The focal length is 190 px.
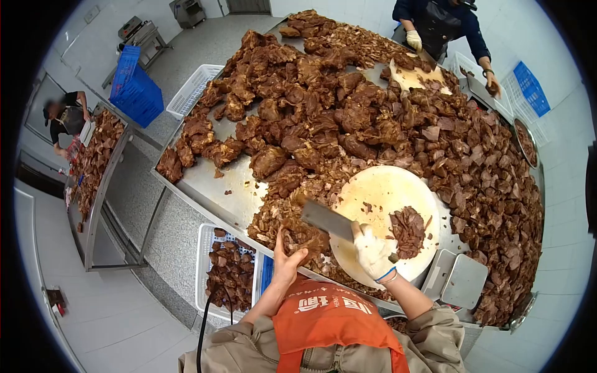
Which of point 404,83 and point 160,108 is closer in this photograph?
point 404,83

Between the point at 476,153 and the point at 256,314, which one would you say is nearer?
the point at 256,314

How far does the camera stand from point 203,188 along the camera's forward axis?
2.239ft

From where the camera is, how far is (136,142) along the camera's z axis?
1689mm

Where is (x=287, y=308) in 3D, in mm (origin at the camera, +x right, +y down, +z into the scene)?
(-45, 249, 343)

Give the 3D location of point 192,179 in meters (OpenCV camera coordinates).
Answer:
(-0.486, -0.038, 0.696)

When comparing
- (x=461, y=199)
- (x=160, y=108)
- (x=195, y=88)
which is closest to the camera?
(x=461, y=199)

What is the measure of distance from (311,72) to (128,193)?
239.5 cm

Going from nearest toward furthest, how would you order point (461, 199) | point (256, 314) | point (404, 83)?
point (256, 314), point (461, 199), point (404, 83)

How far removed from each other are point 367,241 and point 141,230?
87.00 inches

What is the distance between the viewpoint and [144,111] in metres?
1.512

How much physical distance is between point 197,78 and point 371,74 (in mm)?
1664

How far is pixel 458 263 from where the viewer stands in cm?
45.1

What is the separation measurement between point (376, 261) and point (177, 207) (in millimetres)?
1813

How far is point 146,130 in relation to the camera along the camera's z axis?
1.745 metres

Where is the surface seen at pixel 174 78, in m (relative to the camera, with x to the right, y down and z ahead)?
(-1.922, -1.581, 1.911)

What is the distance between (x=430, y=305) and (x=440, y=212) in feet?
1.489

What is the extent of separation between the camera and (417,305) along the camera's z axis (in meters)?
0.308

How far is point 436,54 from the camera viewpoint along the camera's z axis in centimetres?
74.7

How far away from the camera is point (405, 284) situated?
35.7cm

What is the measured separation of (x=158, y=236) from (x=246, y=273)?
1.177 metres

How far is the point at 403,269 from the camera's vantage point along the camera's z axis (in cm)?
57.7

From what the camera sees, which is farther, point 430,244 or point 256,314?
point 430,244
